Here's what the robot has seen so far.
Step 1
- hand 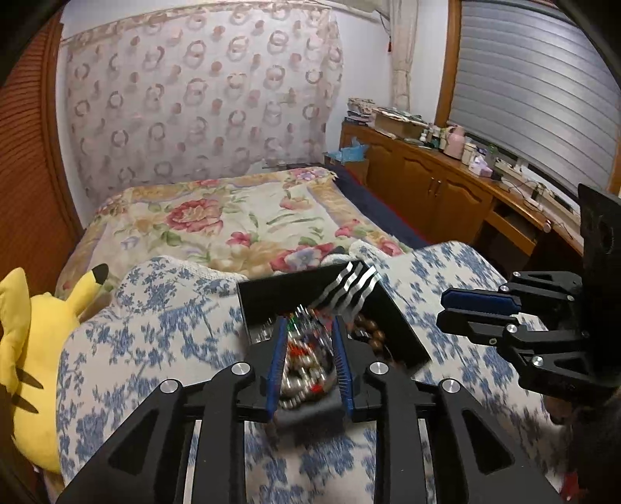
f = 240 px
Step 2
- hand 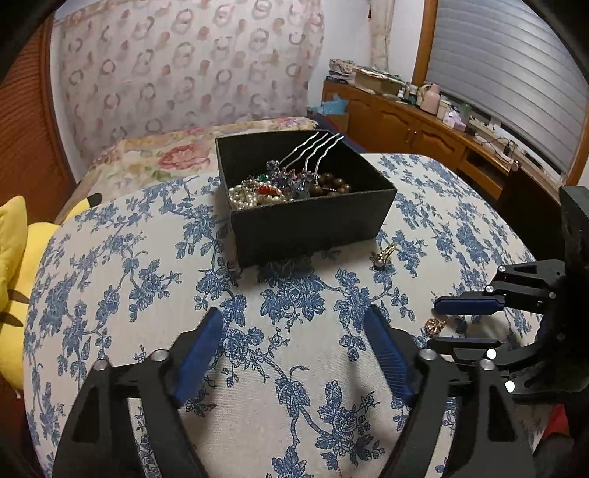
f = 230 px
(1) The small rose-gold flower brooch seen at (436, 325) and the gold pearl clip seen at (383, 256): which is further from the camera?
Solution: the gold pearl clip
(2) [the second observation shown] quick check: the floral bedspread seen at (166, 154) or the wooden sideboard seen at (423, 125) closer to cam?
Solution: the floral bedspread
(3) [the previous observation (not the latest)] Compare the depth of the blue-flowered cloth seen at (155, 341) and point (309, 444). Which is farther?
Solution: the blue-flowered cloth seen at (155, 341)
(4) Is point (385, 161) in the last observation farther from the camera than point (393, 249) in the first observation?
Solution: no
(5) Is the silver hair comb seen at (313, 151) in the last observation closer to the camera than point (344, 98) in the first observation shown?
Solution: yes
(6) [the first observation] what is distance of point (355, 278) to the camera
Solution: 230 mm
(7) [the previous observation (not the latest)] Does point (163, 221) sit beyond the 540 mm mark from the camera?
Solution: yes
